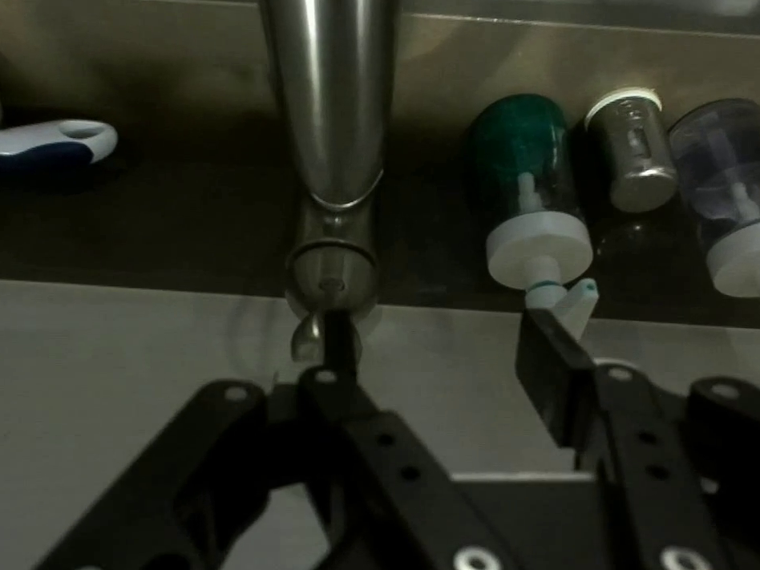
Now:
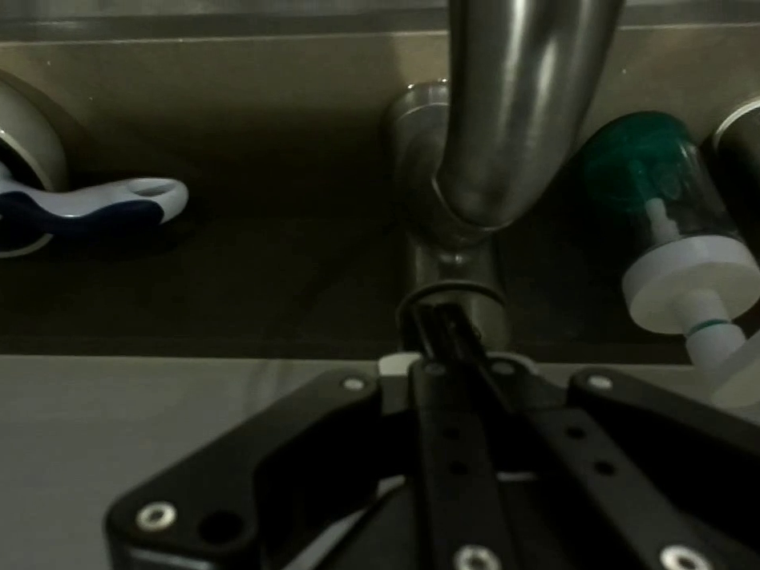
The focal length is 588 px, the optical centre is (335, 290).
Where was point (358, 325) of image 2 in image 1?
[270, 266]
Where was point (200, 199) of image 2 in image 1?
[131, 141]
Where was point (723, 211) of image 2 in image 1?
[571, 190]
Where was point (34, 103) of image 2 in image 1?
out of view
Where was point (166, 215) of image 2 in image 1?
[95, 156]
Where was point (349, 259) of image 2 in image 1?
[267, 206]
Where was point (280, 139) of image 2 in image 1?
[204, 92]
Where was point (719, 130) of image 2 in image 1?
[589, 115]
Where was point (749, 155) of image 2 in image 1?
[606, 140]
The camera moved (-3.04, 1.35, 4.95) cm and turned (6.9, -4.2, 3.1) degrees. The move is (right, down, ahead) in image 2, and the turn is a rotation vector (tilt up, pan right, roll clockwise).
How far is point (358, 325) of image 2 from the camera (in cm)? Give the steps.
Same point in image 1: (270, 266)
Lens distortion: small
Without the rotation = (270, 266) rotated by (-6.9, 4.2, -3.1) degrees = (314, 339)
Shift in x = 314 - 358 = -44 px
Pixels from centre = 314 - 335 = -21 px
Depth = (focal length × move right - pixels from centre × move ahead) / shift = (588 × (-3.04) - (-21) × 4.95) / (-44) = (-1787.52 - (-103.95)) / (-44) = -1683.57 / (-44) = 38.3 cm
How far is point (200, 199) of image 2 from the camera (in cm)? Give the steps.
Same point in image 1: (131, 141)
Lens distortion: small
Without the rotation = (131, 141) rotated by (-6.9, 4.2, -3.1) degrees = (176, 226)
Shift in y = 226 - 199 = 27 px
Pixels from centre = 226 - 290 = -64 px
Depth = (focal length × move down - pixels from centre × move ahead) / shift = (588 × 1.35 - (-64) × 4.95) / 27 = (793.8 - (-316.8)) / 27 = 1110.6 / 27 = 41.1 cm
